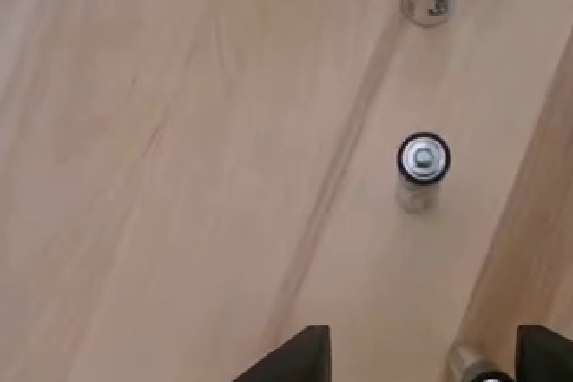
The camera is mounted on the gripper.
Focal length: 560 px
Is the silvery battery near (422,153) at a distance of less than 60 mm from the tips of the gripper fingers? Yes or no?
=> yes
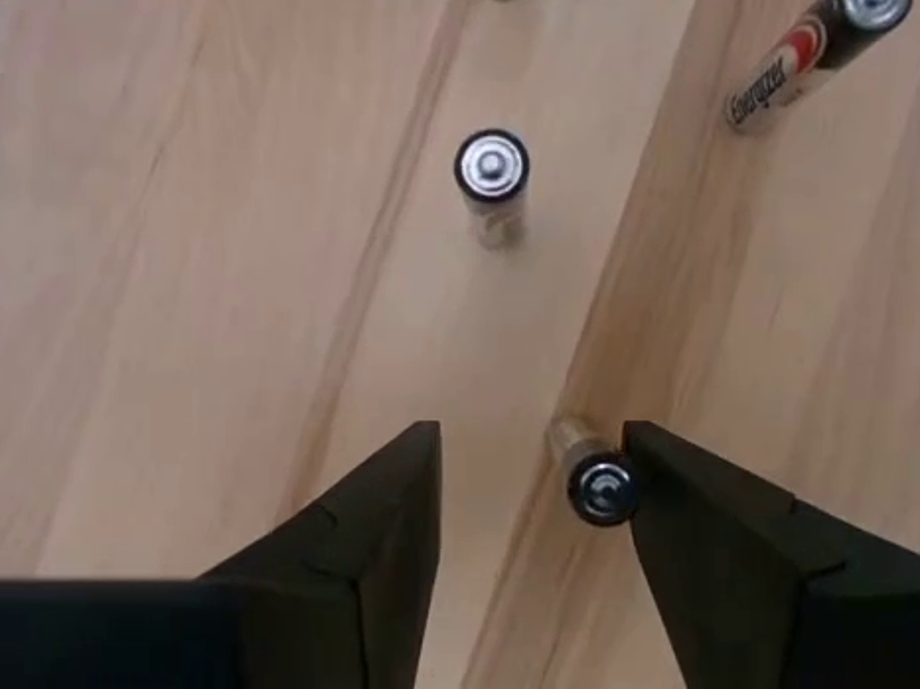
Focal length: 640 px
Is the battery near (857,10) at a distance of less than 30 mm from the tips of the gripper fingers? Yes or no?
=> no
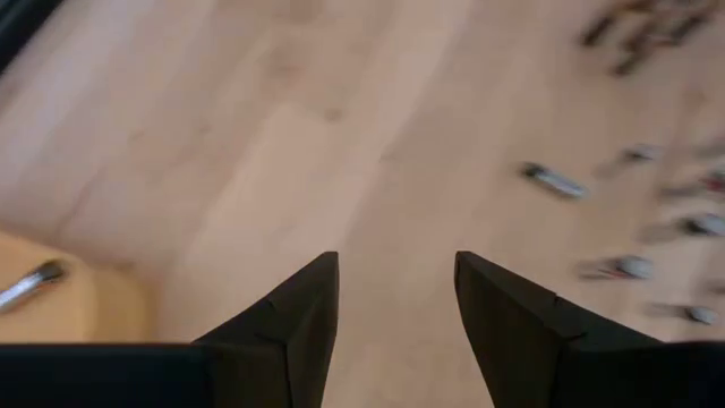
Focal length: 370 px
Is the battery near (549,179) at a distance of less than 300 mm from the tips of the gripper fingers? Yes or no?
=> yes
